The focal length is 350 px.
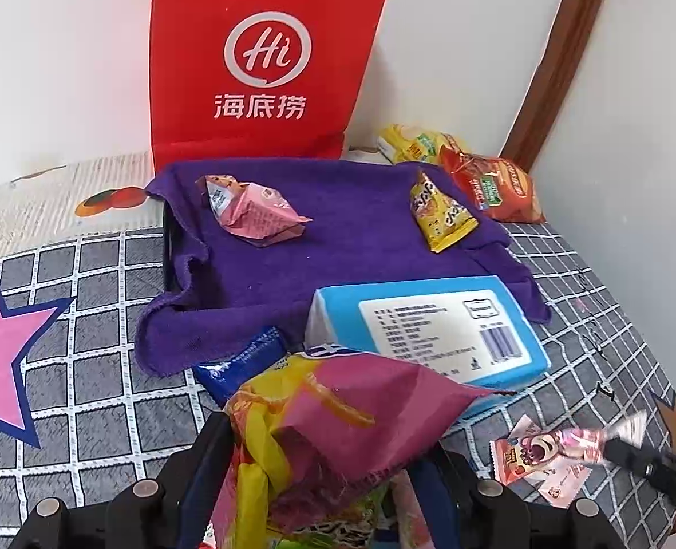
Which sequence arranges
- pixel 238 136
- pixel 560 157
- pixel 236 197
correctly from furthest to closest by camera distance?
pixel 560 157 → pixel 238 136 → pixel 236 197

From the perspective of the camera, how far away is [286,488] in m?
0.083

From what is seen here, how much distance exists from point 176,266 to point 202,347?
6.0 cm

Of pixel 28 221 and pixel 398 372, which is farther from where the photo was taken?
pixel 28 221

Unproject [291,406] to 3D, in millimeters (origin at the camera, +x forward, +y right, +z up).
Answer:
(88, -12, -35)

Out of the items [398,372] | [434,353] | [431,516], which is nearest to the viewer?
[431,516]

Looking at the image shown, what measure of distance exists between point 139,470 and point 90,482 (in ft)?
0.107

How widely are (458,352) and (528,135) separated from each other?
66.8 cm

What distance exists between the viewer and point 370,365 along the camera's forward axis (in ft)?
0.316

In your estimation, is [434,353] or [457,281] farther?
[457,281]

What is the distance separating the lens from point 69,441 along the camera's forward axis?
0.146m

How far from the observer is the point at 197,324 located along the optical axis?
19.4cm

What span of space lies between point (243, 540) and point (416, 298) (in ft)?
0.567

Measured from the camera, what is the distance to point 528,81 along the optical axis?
0.583m

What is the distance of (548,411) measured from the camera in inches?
9.89

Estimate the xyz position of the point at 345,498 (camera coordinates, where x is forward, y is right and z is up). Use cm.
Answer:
(8.8, 0.3, -6.5)

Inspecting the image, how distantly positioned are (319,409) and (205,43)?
0.331 meters

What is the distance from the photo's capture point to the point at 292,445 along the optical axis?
0.084 meters

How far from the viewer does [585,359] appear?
1.017 ft

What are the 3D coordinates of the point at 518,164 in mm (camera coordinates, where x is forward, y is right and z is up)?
(692, 405, 261)

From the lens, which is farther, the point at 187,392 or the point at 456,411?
the point at 187,392

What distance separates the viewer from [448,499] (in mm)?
66

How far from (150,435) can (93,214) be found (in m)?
0.249
